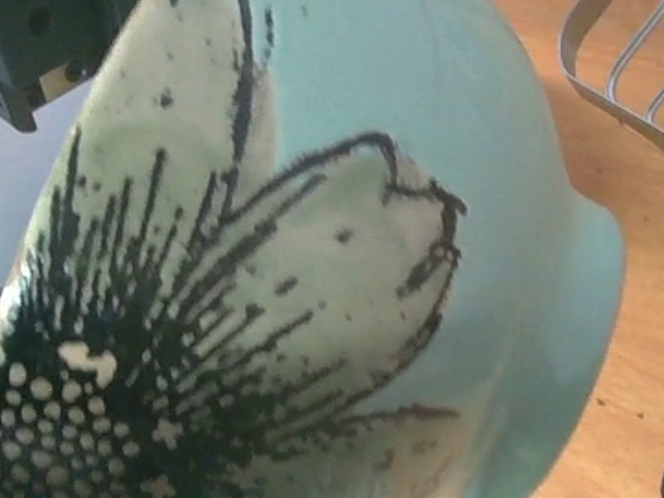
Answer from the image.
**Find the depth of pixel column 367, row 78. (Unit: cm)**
about 7.1 centimeters

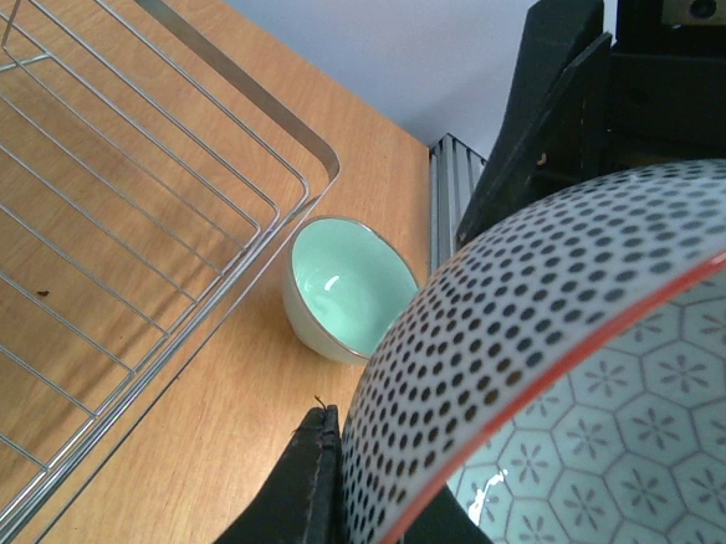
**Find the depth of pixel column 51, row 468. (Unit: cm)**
about 23.3 centimeters

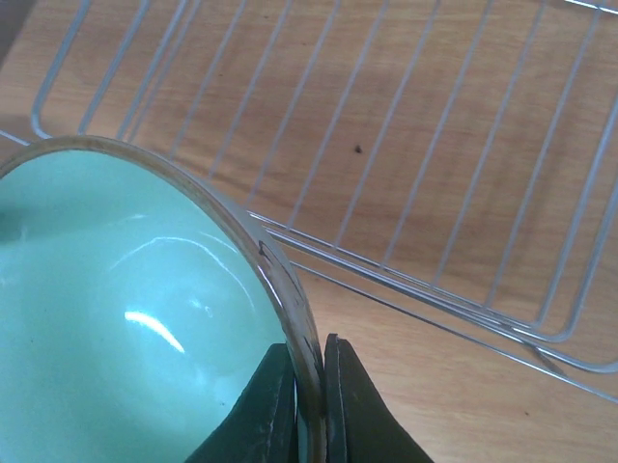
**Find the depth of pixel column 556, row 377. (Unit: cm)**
about 22.0 centimeters

